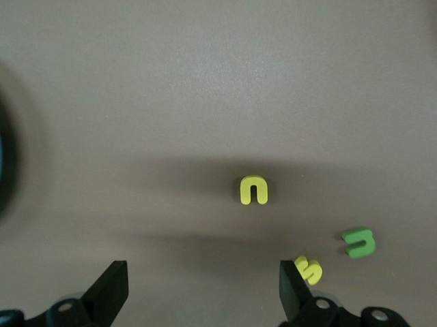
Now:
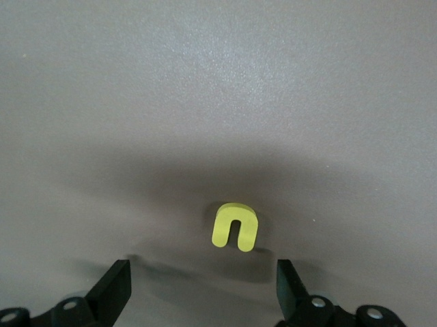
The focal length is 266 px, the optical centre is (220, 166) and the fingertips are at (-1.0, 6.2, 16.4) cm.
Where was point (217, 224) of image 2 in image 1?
[242, 189]
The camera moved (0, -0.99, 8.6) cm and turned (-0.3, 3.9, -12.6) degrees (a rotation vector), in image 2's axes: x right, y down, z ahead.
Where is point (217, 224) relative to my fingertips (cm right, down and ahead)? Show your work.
Match in image 1: (242, 189)
Lens distortion: small
With the camera's turn undone = (242, 189) rotated by (0.3, -3.9, 12.6) degrees = (219, 190)
Disparity in y = 190 - 224 = -34 px
Pixels from centre = 190 - 166 = 24 px
Depth = (focal length · move down - pixels from centre · move ahead) / disparity = (266 · (-0.99) - 24 · 8.6) / (-34) = (-263.34 - 206.4) / (-34) = -469.74 / (-34) = 13.8 cm
Right of the camera = (x - centre x) · depth / focal length = (217 - 220) · 13.8 / 266 = -0.2 cm
Down from the camera = (y - centre y) · depth / focal length = (224 - 166) · 13.8 / 266 = 3.0 cm
Offset = (right, down, depth) - fingertips = (-0.2, 3.0, 13.8) - (-1.0, 6.2, 16.4) = (0.8, -3.2, -2.6) cm
Is that point where the fingertips would close? no
